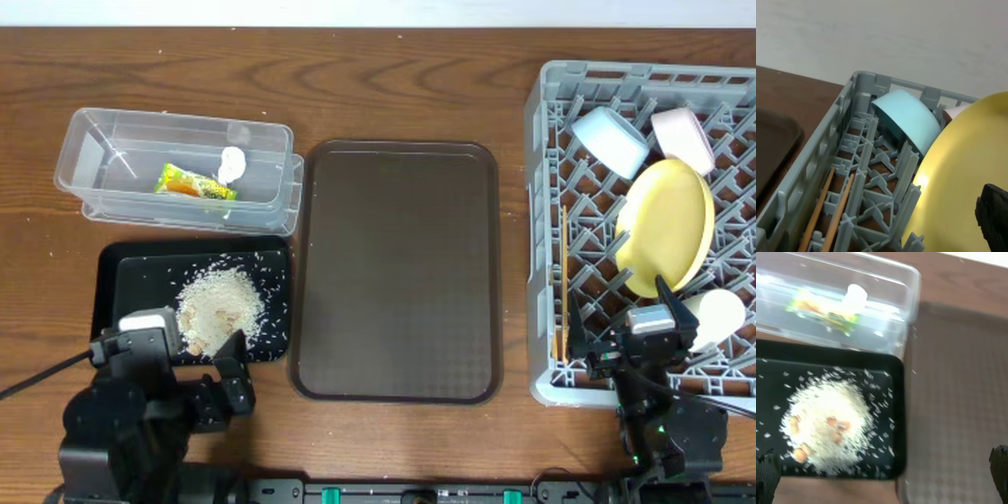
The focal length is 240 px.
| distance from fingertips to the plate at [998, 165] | 18.0cm |
